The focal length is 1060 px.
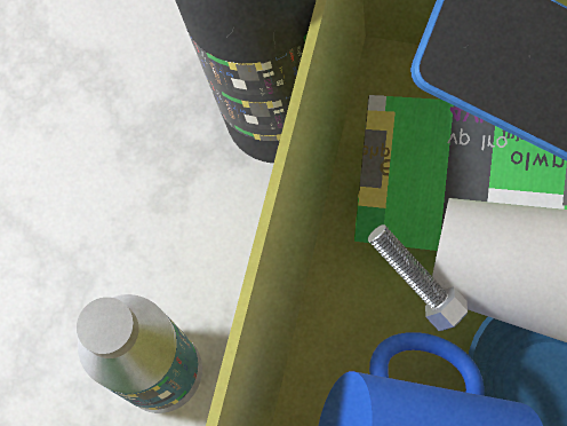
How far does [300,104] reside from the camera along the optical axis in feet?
1.78

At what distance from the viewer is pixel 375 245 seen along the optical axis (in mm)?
533

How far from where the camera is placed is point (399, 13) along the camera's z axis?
694 mm

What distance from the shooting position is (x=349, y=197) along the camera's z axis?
70.0cm

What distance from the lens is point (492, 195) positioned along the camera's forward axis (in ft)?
2.04

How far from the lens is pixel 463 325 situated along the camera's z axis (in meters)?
0.67

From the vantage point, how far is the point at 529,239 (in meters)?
0.54

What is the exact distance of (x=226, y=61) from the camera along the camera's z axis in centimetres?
57.7
